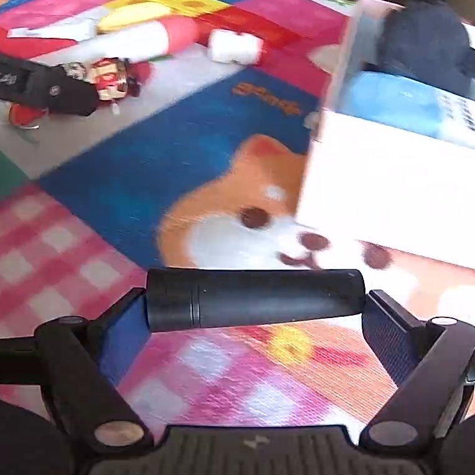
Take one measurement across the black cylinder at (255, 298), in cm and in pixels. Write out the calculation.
Physical span ≈ 1.5 cm
Edge pixels: (254, 271), (257, 324)
Span in the image = √((257 − 254)² + (324 − 271)²) = 53 px
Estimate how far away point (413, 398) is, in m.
0.07
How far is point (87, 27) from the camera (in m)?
0.35
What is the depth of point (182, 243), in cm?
21.8
